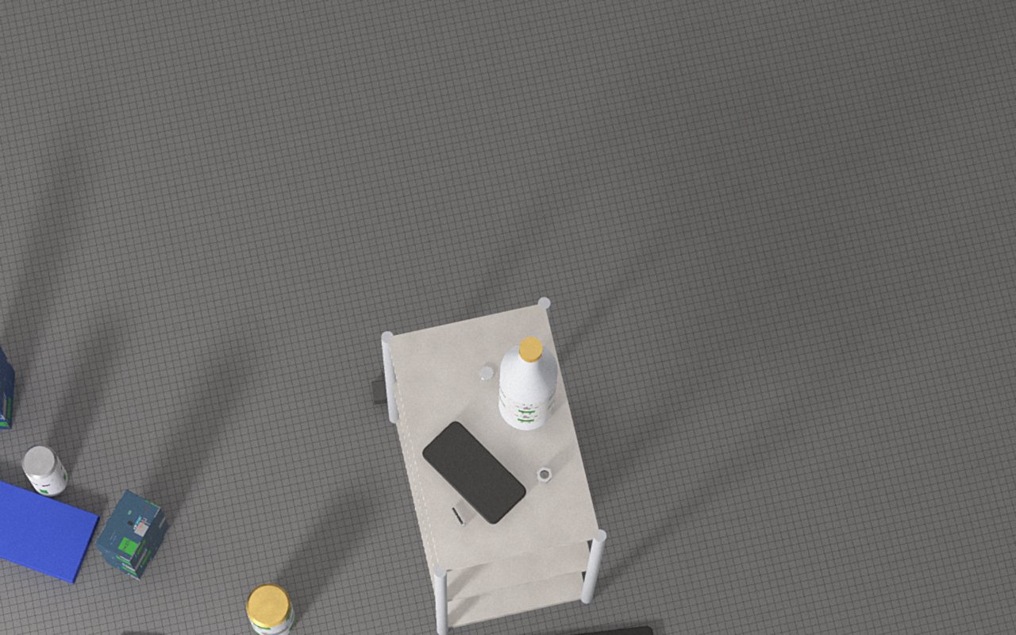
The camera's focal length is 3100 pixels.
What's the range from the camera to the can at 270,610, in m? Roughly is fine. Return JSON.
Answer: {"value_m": 4.6}
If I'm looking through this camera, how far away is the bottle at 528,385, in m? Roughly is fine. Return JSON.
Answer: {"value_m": 4.1}
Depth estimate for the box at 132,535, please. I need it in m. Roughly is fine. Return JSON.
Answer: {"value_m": 4.6}
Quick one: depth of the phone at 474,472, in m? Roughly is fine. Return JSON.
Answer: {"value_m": 4.2}
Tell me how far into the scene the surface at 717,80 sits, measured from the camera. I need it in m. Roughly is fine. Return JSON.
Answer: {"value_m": 4.9}
